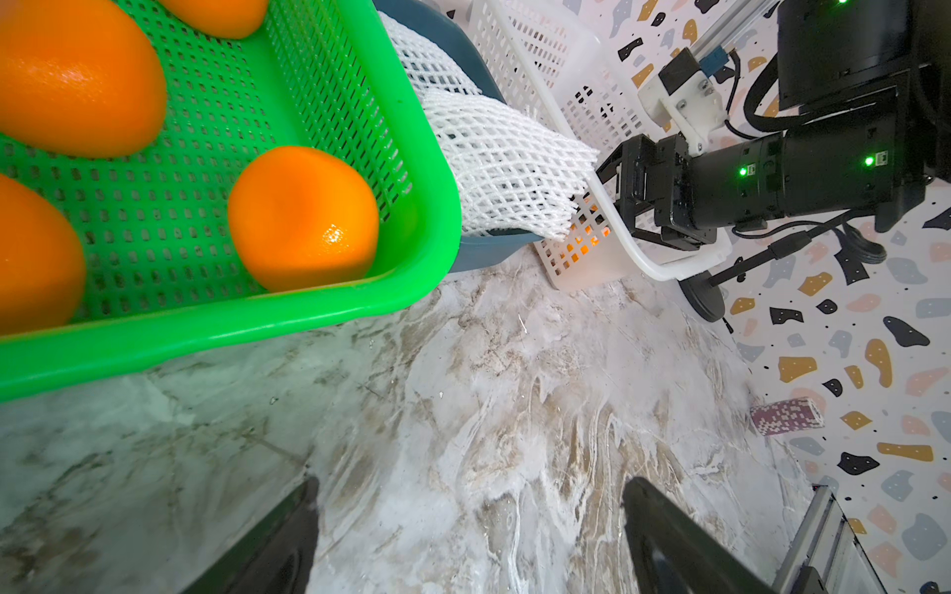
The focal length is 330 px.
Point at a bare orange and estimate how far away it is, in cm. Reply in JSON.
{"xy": [302, 205], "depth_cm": 15.4}
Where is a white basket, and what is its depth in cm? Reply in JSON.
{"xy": [550, 63], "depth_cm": 46.5}
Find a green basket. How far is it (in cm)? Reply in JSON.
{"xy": [312, 83], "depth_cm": 22.4}
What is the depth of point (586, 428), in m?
0.294
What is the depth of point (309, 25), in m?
0.214
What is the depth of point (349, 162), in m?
0.209
